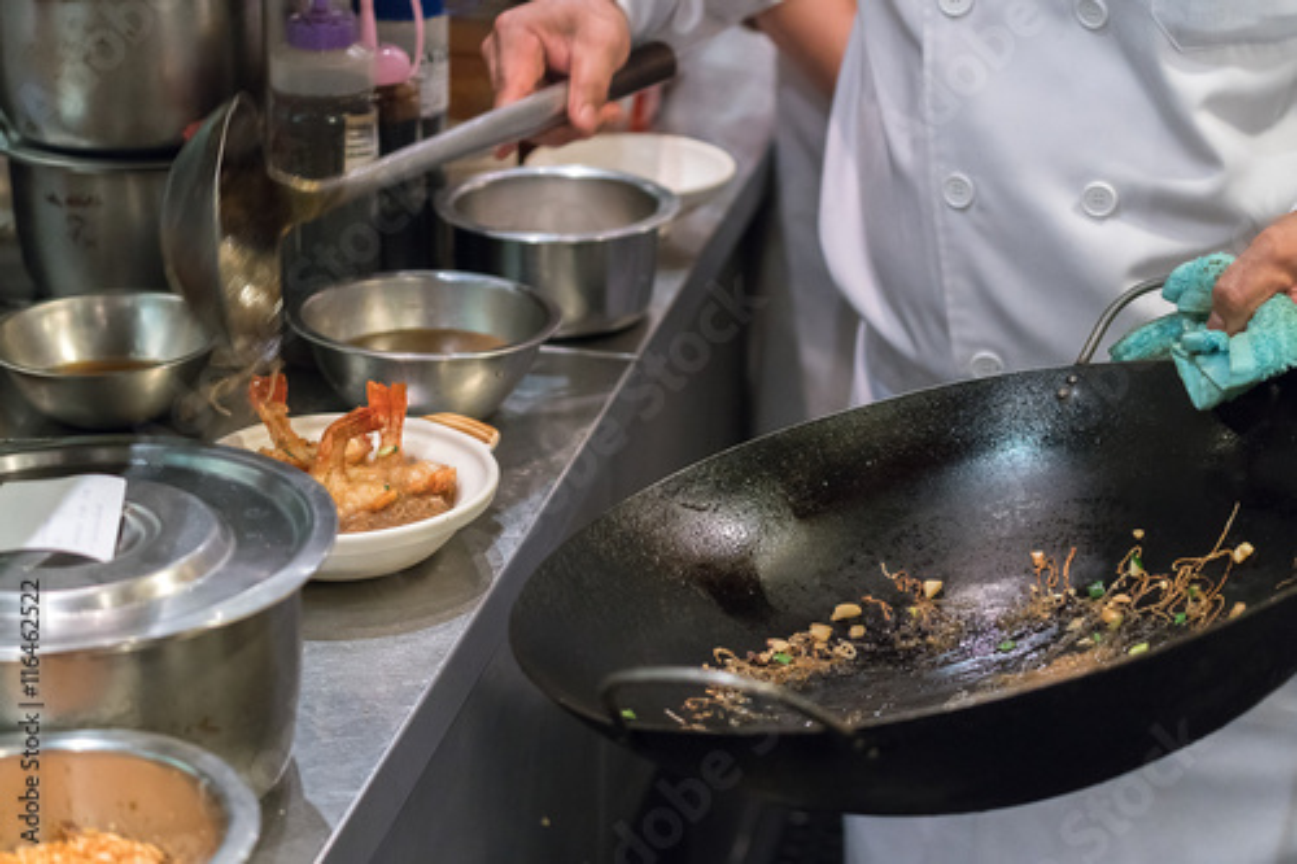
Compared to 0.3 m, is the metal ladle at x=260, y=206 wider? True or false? False.
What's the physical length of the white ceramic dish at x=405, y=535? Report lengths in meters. 0.15 m.
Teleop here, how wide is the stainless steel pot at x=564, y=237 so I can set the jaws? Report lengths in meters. 0.15 m.
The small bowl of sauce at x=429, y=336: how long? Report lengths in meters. 0.16 m.
